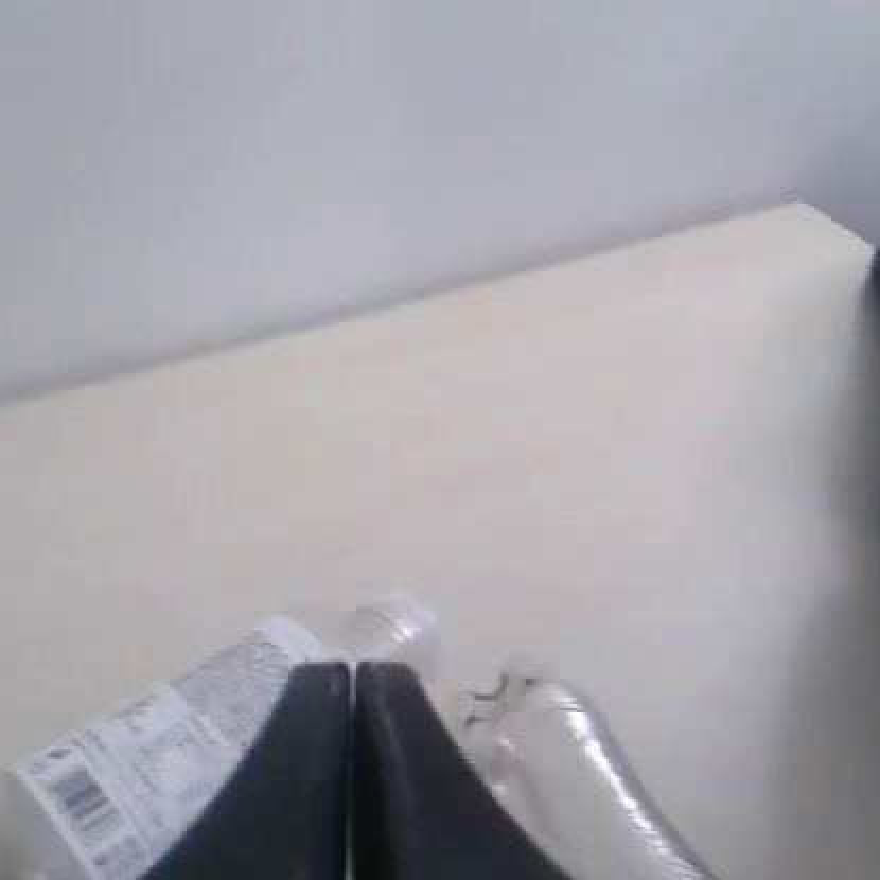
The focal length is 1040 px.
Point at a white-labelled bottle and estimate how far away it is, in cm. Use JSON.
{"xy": [155, 753], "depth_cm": 33.5}
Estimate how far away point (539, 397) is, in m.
0.61
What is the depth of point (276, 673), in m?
0.37
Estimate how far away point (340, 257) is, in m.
0.59
